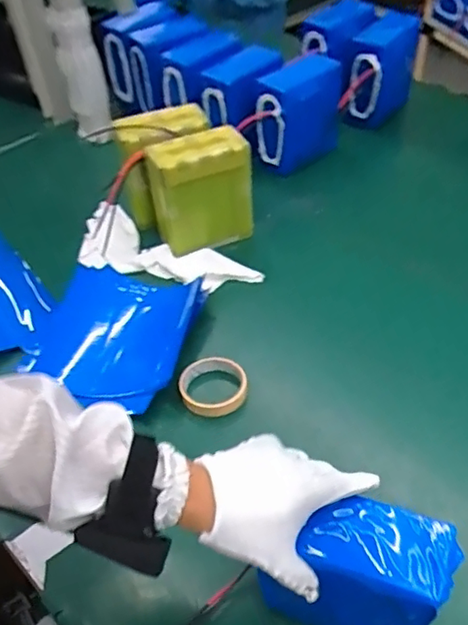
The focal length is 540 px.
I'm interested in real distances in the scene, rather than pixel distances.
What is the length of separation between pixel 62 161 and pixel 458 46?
1161 millimetres

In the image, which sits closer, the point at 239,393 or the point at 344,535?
the point at 344,535

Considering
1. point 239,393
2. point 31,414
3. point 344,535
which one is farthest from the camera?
point 239,393

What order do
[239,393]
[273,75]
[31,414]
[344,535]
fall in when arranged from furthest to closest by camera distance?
[273,75], [239,393], [344,535], [31,414]

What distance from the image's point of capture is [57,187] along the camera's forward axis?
1130 millimetres

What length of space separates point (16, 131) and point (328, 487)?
3.663 ft

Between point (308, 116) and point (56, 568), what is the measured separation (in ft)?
2.785

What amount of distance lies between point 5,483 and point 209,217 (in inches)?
26.63

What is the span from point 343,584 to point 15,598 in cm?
103.0

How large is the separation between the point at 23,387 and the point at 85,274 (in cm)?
53.9

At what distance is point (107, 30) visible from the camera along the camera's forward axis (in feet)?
4.359

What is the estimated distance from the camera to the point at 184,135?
0.917 m

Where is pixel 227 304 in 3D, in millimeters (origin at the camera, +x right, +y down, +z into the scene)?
(-10, 6, 878)

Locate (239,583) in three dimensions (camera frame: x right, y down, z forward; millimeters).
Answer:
(4, 274, 493)

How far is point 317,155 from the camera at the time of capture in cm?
110.9

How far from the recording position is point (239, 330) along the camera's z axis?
88.4 centimetres

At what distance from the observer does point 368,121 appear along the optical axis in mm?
1194

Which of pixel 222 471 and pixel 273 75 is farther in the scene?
pixel 273 75

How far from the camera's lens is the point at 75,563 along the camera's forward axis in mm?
528

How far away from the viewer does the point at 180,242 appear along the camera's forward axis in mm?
981

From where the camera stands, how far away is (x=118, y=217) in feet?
3.164

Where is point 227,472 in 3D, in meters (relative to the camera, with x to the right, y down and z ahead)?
(-0.005, 0.124, 0.395)

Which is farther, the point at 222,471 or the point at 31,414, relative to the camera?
the point at 222,471
